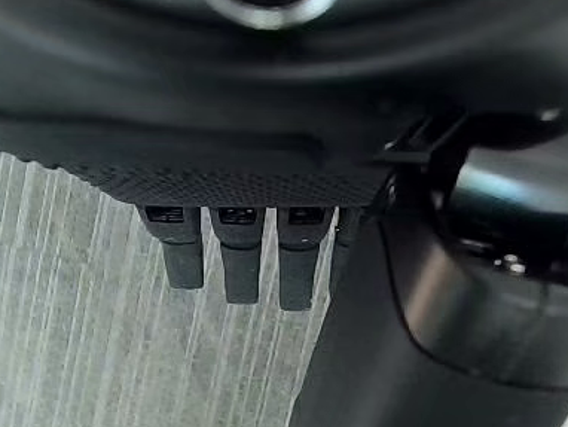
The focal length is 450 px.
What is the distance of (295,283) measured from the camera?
176 mm

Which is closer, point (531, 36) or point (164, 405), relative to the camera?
point (531, 36)

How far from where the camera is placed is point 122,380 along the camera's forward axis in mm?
571

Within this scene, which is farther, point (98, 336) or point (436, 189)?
point (98, 336)

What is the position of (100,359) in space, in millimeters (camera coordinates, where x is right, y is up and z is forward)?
(-246, -194, 576)

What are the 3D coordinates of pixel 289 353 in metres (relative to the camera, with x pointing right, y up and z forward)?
(0.007, -0.180, 0.559)

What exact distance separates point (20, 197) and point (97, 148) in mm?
625

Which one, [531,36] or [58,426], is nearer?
[531,36]

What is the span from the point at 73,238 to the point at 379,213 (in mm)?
600

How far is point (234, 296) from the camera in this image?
7.70 inches

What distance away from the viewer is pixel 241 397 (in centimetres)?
55.8

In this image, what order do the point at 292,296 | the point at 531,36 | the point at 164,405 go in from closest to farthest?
the point at 531,36 < the point at 292,296 < the point at 164,405

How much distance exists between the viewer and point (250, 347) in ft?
1.85

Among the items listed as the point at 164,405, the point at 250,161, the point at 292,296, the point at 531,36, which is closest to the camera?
the point at 531,36

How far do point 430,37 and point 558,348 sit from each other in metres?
0.04

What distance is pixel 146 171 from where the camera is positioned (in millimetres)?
76

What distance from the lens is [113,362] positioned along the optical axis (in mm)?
574

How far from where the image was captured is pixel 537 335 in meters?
0.05

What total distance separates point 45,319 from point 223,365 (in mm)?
249

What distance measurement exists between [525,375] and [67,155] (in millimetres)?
70

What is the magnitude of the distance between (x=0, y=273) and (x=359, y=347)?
0.66m

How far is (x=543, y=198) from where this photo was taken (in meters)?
0.06

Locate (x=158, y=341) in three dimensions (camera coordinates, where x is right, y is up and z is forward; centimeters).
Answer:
(-16.6, -16.8, 57.2)
